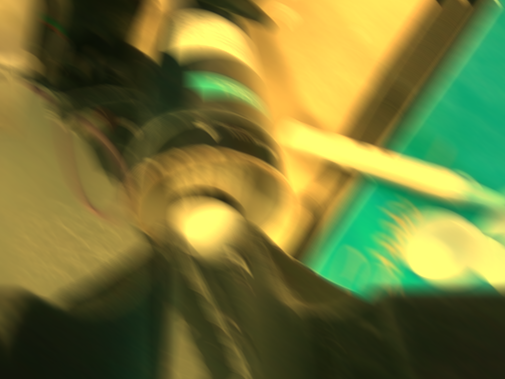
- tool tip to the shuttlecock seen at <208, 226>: 1.9 cm.
